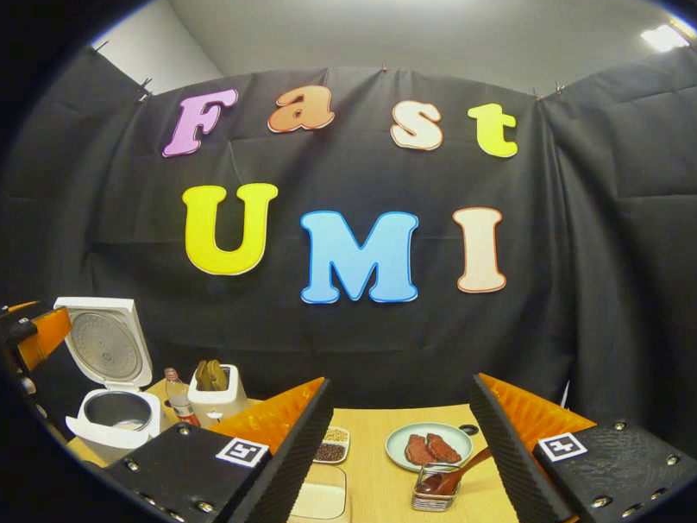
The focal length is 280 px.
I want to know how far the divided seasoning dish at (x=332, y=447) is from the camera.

50.4 cm

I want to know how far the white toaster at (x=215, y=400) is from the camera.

48.8 cm

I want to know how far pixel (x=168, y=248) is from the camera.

80.3 cm

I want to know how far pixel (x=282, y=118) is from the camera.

83.6 cm

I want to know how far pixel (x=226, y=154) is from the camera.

82.0 cm

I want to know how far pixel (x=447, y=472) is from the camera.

34.5 cm

